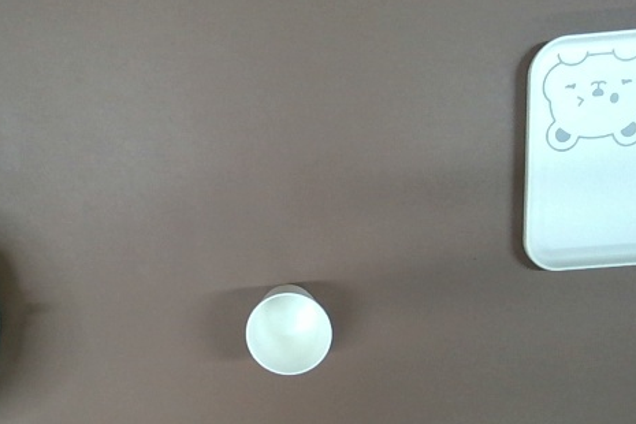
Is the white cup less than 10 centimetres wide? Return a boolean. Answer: true
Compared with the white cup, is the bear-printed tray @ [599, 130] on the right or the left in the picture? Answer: right
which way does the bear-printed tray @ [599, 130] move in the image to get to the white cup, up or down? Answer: down
